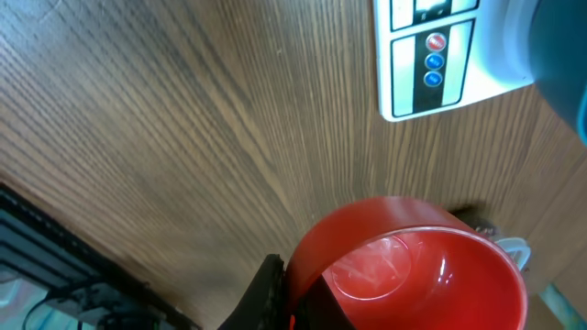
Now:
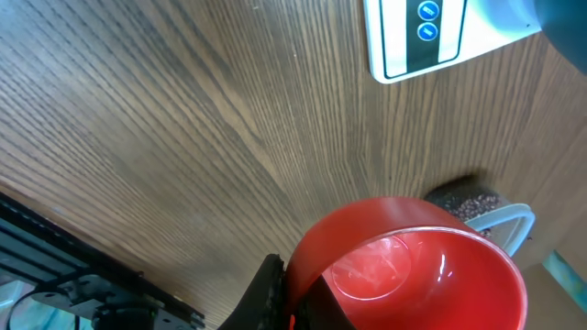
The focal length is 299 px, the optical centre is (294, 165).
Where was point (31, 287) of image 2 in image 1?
[43, 291]
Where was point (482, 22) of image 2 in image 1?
[483, 73]
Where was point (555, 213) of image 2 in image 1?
[552, 246]
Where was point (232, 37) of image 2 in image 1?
[256, 75]
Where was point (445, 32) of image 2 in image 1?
[449, 80]
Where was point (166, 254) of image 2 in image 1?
[173, 266]
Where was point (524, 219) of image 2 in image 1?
[519, 253]
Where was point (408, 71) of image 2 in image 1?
[414, 111]
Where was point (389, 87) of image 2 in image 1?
[395, 125]
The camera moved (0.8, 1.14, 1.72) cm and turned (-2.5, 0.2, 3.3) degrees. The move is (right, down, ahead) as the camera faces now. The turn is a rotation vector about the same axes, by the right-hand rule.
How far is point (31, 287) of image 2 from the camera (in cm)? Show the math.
In image 1: (43, 291)
Lens distortion: small
Corrected for the turn = (43, 291) rotated by (2.5, -0.2, -3.3) degrees = (53, 290)
Disparity in x = 53 - 31 = 22 px
Pixels from centre = 53 - 294 = -241 px
Depth = (focal length × move right - pixels from centre × move ahead) / disparity = (299 × 0.8 - (-241) × 1.72) / 22 = (239.2 - (-414.52)) / 22 = 653.72 / 22 = 29.7 cm
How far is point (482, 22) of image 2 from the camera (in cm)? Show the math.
In image 1: (483, 73)
Lens distortion: small
Corrected for the turn = (483, 73) rotated by (2.5, -0.2, -3.3) degrees = (478, 48)
Disparity in y = 48 - 22 = 26 px
Pixels from centre = 48 - 165 = -117 px
Depth = (focal length × move down - pixels from centre × move ahead) / disparity = (299 × 1.14 - (-117) × 1.72) / 26 = (340.86 - (-201.24)) / 26 = 542.1 / 26 = 20.9 cm
